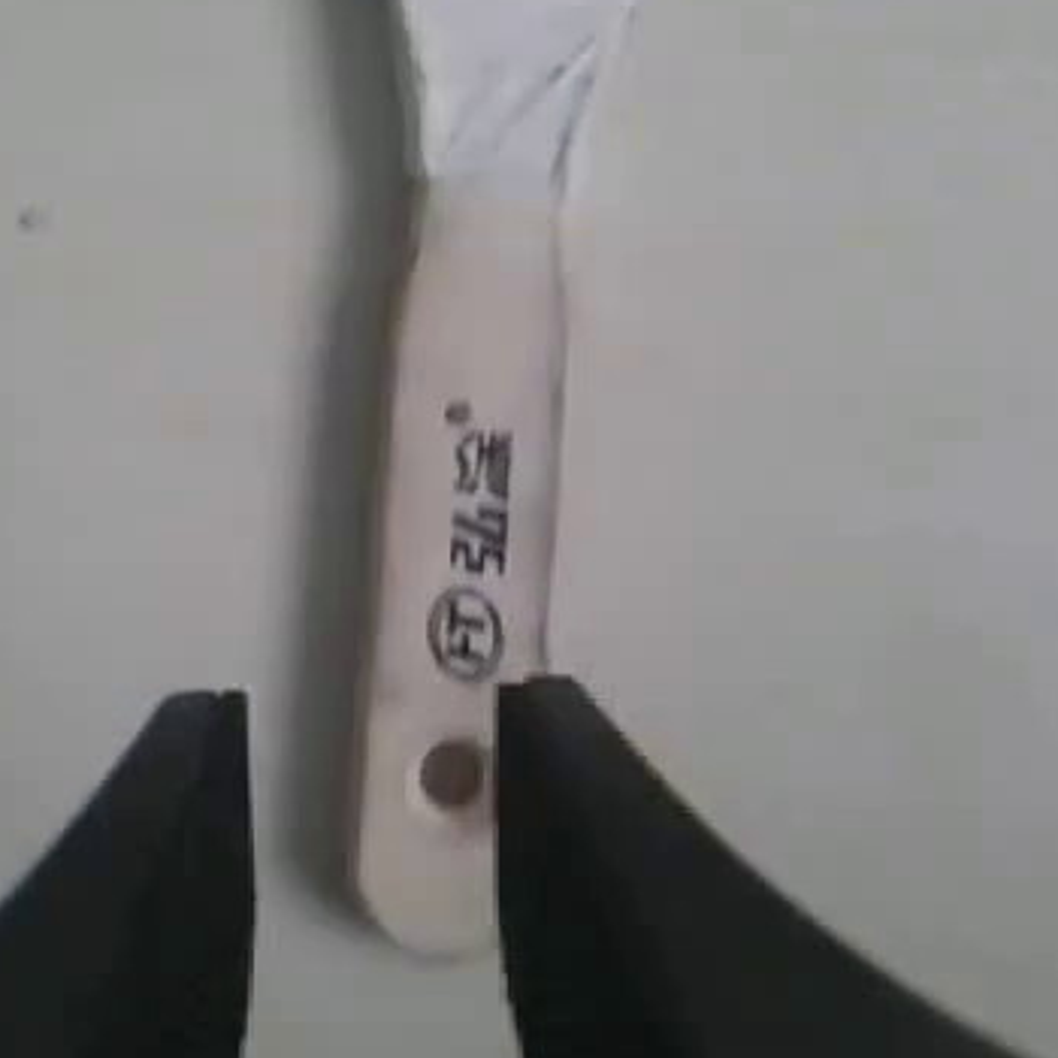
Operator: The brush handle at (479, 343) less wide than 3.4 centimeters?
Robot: yep
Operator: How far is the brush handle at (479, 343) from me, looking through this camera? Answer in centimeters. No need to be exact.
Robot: roughly 20 centimeters
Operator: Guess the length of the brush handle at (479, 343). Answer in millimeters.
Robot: roughly 107 millimeters
